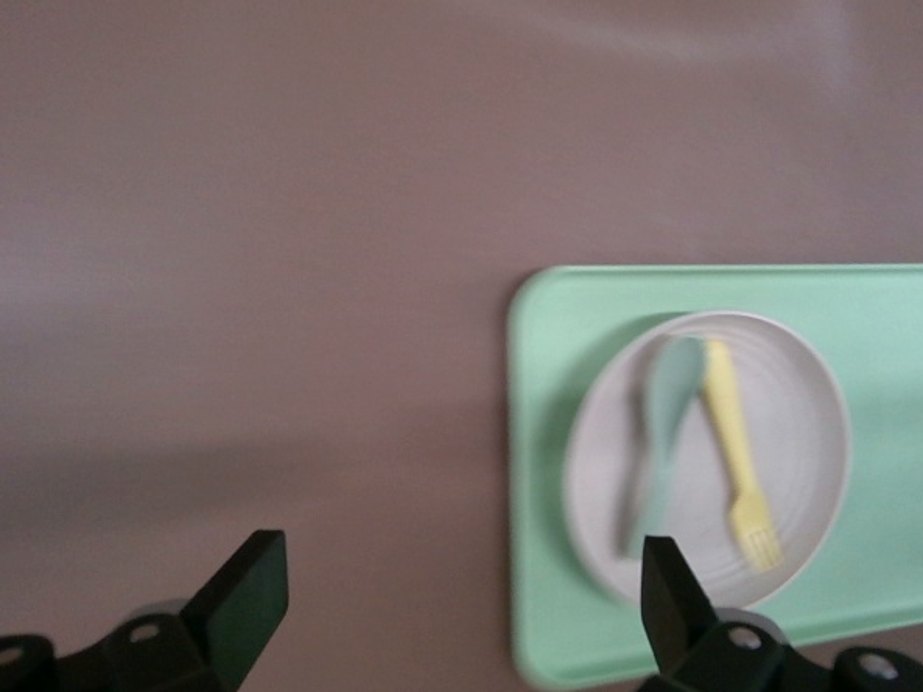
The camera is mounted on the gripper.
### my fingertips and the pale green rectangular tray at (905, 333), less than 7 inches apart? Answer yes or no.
no

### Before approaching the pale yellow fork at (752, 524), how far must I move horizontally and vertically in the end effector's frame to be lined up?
To line the gripper up with the pale yellow fork at (752, 524) in its own frame, it should move 6.8 inches to the right and 3.1 inches down.

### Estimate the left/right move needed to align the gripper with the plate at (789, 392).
It comes to 7.9 inches to the right.

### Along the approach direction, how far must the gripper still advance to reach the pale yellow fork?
The pale yellow fork is 8.8 inches ahead.

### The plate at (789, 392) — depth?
It's 15.7 inches away.

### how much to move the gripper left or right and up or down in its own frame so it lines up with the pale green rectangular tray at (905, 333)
It's 11.7 inches to the right and 1.7 inches up.

